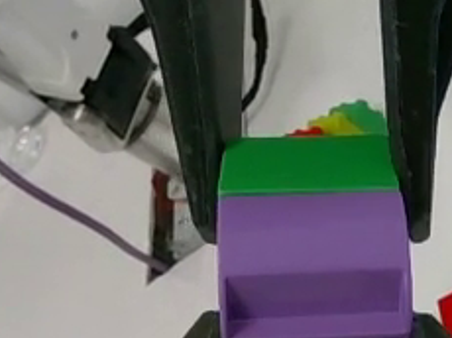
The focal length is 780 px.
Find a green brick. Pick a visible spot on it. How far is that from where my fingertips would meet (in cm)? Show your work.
Where the fingertips would meet: at (320, 334), depth ≈ 14.9 cm
Green brick: at (262, 164), depth ≈ 13.9 cm
Forward = object depth - fingertip depth = 13.9 - 14.9 = -1.0 cm
Right of the fingertips ≈ -1.0 cm
Down from the fingertips ≈ -3.2 cm
Straight-line distance = √(forward² + right² + down²) = √((-1.0)² + (-1.0)² + (-3.2)²) = 3.5 cm
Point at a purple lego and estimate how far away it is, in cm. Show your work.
Pixel: (313, 266)
Edges: (223, 333), (410, 326)
Size in pixels = √((410 - 223)² + (333 - 326)²) = 187 px
Real size ≈ 3.1 cm
Depth = focal length · real size / size in pixels = 780 · 3.1 / 187 = 12.9 cm
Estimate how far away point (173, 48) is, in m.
0.14
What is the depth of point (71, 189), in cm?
89.7
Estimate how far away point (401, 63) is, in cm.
13.4
